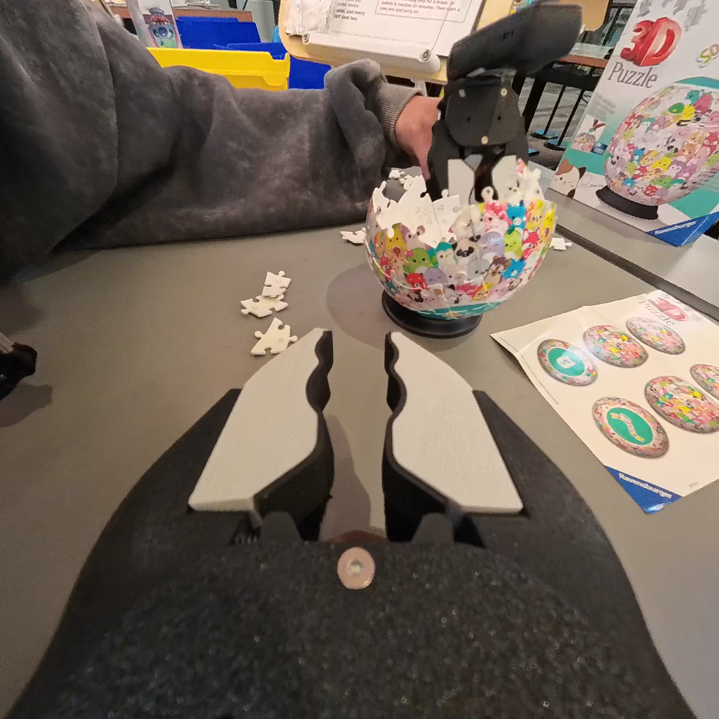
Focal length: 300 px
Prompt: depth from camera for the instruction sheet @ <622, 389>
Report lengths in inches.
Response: That's 8.9 inches.

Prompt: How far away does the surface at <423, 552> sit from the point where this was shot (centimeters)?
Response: 5.1 centimeters, roughly.

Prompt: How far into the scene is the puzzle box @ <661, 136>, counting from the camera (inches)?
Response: Estimated at 13.5 inches.

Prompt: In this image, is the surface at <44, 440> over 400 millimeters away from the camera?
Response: Nope

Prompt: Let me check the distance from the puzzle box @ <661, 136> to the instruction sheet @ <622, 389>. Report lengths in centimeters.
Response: About 33.5 centimeters, straight-line.

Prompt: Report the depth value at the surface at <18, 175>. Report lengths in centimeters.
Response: 23.1 centimeters.

